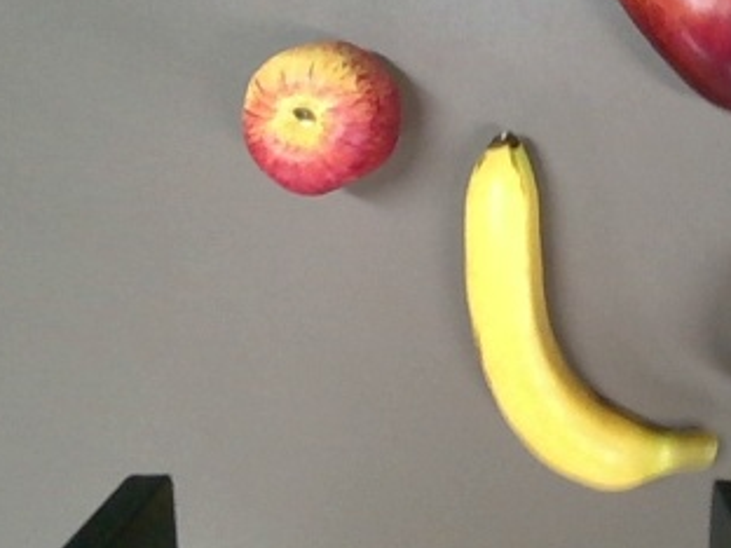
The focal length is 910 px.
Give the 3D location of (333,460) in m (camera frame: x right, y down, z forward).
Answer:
(-0.016, 0.104, 0.535)

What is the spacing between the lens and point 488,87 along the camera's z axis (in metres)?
0.451

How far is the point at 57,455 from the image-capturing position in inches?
23.73

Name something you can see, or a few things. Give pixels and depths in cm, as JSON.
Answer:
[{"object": "banana", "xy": [540, 329], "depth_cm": 44.2}]

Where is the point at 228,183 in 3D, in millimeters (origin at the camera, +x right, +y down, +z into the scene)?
(-74, -51, 515)

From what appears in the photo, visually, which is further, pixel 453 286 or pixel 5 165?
pixel 5 165

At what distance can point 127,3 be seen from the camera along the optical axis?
1.671ft

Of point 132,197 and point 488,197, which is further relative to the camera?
point 132,197

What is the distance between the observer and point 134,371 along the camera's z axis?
568 mm

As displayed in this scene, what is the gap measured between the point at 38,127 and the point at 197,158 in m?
0.102

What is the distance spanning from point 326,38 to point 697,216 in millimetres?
211

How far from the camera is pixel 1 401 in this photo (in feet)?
1.993

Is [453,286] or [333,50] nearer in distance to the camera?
[333,50]

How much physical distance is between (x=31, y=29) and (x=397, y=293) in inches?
10.13

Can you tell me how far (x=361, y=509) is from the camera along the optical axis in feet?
1.763

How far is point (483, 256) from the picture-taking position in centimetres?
43.6

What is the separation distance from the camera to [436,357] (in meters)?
0.497

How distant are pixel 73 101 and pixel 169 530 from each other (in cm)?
42.2
